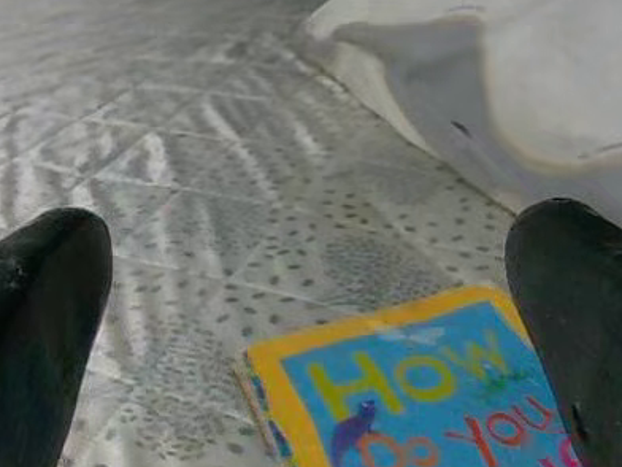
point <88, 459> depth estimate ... 13 in
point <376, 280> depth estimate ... 17 in
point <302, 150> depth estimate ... 23 in
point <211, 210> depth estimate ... 20 in
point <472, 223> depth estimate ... 19 in
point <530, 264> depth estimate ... 4 in
